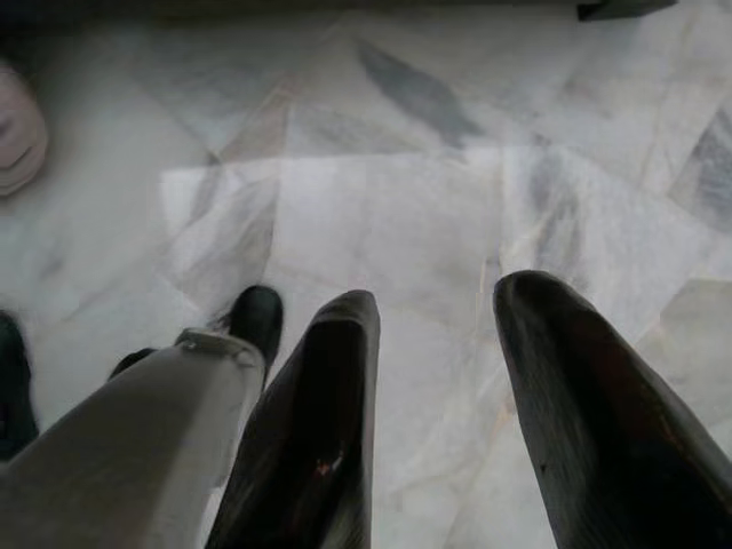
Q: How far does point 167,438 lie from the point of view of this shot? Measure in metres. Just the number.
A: 0.17
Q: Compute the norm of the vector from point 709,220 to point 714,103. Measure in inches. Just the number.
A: 7
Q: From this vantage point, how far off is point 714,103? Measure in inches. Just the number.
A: 30
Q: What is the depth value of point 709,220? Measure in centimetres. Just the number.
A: 76
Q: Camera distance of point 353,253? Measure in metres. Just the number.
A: 0.66
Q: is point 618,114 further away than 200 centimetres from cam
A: No
